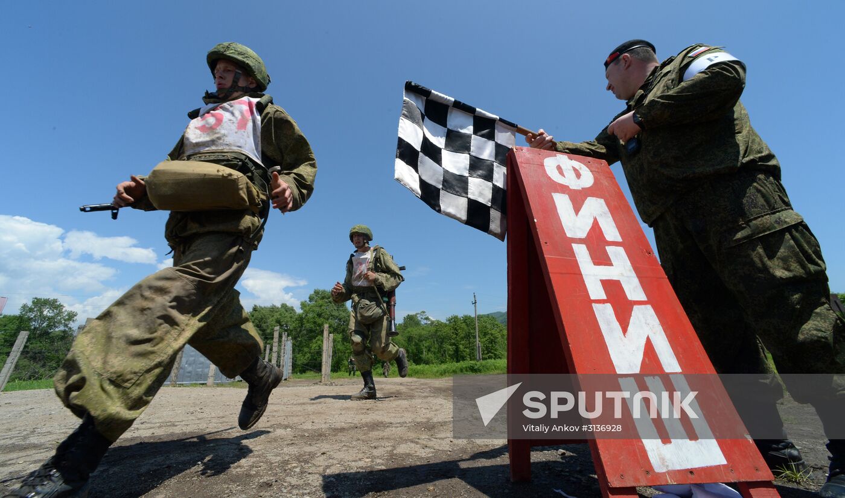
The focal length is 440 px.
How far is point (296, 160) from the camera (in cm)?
177.8
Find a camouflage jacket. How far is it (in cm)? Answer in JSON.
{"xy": [684, 132], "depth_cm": 141.1}
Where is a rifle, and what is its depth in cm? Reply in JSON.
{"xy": [392, 310], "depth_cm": 418.4}
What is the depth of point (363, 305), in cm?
395.1
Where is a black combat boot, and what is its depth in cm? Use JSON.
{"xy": [258, 390], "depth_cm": 175.2}
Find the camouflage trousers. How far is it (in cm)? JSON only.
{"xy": [162, 333], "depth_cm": 120.3}
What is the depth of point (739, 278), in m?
1.272
